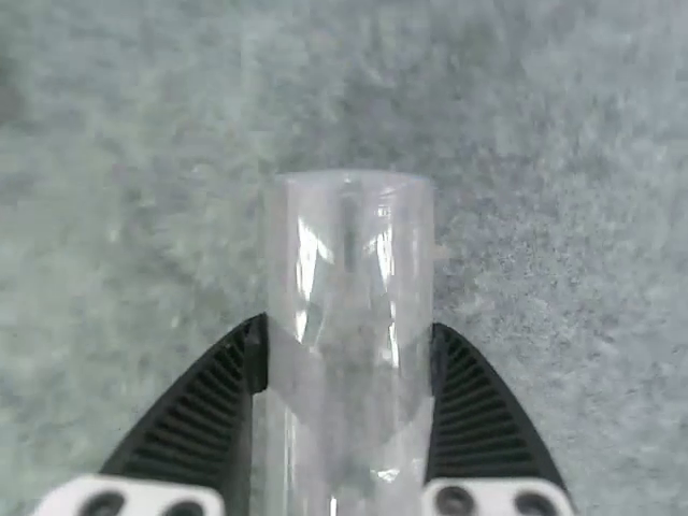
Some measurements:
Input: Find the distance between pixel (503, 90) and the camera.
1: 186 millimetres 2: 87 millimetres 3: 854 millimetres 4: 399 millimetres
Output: 1
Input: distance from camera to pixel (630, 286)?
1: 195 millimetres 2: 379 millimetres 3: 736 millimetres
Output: 1
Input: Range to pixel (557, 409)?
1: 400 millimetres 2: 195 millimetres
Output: 2
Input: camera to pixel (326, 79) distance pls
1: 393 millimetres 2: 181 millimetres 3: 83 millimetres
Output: 2
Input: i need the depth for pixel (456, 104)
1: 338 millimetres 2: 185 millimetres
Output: 2
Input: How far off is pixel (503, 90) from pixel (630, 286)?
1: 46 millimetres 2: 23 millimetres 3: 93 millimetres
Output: 3
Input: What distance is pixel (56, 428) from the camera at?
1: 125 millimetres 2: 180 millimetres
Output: 2
